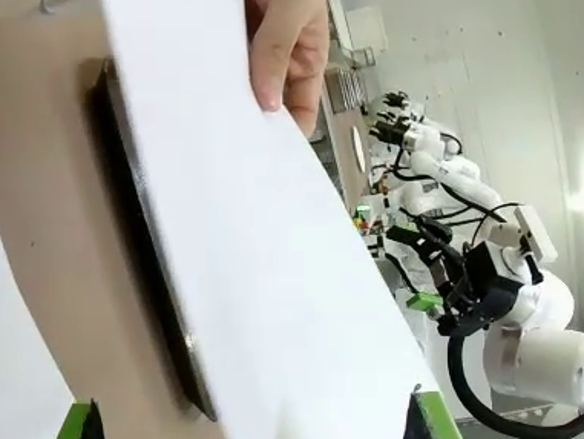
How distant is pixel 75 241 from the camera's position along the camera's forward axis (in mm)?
432

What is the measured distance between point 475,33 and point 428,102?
1.970ft

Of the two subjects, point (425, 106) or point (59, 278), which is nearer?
point (59, 278)

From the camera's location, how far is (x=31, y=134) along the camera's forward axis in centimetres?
39.7

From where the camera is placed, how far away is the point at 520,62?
3571mm

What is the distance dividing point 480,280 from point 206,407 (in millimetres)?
337

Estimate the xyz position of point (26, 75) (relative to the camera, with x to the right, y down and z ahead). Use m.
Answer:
(-0.210, -0.117, 0.399)

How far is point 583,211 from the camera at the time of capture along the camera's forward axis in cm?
356.9

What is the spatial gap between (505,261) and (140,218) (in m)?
0.410

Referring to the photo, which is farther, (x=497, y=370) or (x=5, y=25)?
(x=497, y=370)

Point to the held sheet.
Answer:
(261, 243)

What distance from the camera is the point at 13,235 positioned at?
35.9 centimetres

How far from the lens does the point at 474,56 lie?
3625 mm

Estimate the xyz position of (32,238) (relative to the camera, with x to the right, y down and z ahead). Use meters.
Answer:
(-0.191, 0.014, 0.380)

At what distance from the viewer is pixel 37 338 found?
1.195ft

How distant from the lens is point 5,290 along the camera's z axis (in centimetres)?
34.2

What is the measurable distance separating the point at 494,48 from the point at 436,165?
2011 millimetres

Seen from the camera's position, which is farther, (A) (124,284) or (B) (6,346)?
(A) (124,284)
